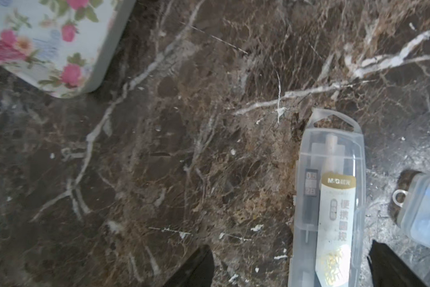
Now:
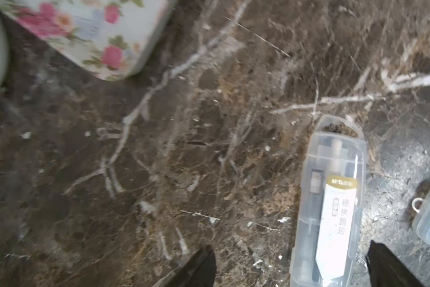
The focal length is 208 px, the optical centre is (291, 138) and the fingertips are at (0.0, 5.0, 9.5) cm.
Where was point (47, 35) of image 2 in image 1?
[4, 60]
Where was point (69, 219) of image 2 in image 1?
[38, 247]
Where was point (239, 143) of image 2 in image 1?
[203, 150]
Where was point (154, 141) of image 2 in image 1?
[117, 156]
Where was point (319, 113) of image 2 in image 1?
[284, 109]
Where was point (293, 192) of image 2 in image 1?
[264, 196]
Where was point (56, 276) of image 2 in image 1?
out of view
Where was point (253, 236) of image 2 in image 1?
[226, 248]
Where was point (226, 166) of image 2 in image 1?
[191, 176]
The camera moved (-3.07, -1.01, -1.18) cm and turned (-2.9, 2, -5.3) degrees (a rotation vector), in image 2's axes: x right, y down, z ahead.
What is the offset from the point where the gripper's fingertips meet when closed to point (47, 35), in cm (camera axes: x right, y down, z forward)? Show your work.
In image 1: (4, 60)
Lens distortion: small
Without the rotation = (4, 60) rotated by (2.9, -2, 5.3) degrees = (-16, 15)
Parallax in x = -16 - 47 = -63 px
Pixels from centre = -16 - 291 = -307 px
Depth = (focal length * move right - pixels from centre * move ahead) / parallax = (208 * (-3.07) - (-307) * (-1.18)) / (-63) = (-638.56 - 362.26) / (-63) = -1000.82 / (-63) = 15.9 cm
Right of the camera ~ -18.8 cm
Down from the camera ~ -7.5 cm
From the fingertips = (right, down, depth) - fingertips = (-18.8, -7.5, 15.9) - (0.0, 5.0, 9.5) = (-18.8, -12.5, 6.4) cm
Between the fingers? no
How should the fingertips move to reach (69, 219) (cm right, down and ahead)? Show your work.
In image 1: (38, 247)
Lens distortion: small
Without the rotation = (38, 247) rotated by (2.9, -2, 5.3) degrees = (16, 214)
Parallax in x = 16 - 69 = -53 px
Pixels from centre = 16 - 291 = -275 px
Depth = (focal length * move right - pixels from centre * move ahead) / parallax = (208 * (-3.07) - (-275) * (-1.18)) / (-53) = (-638.56 - 324.5) / (-53) = -963.06 / (-53) = 18.2 cm
Right of the camera ~ -19.5 cm
Down from the camera ~ 6.6 cm
From the fingertips = (right, down, depth) - fingertips = (-19.5, 6.6, 18.2) - (0.0, 5.0, 9.5) = (-19.5, 1.6, 8.7) cm
Between the fingers? no
